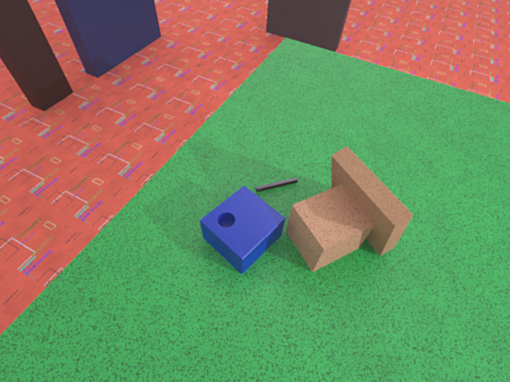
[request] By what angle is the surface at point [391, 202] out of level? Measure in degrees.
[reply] 17 degrees
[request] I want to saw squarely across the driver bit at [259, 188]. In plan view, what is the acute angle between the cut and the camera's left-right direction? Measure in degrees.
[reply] 68 degrees
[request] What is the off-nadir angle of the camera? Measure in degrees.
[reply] 37 degrees
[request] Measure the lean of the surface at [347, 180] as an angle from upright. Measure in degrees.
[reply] 16 degrees
